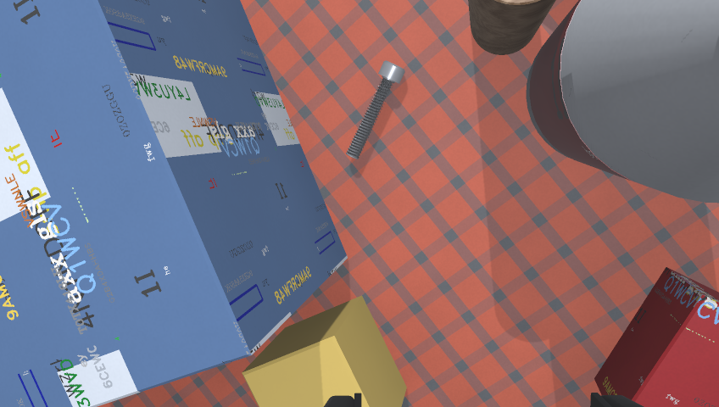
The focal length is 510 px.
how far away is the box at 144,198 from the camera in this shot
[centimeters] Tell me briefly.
Maybe 12.7 centimetres.
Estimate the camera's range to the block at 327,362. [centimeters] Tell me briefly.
18.1 centimetres from the camera.
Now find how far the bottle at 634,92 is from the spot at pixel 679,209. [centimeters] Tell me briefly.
Around 12.9 centimetres.
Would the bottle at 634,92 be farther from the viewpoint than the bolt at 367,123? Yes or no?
No
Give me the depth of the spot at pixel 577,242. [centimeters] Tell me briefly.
Around 20.0 centimetres.
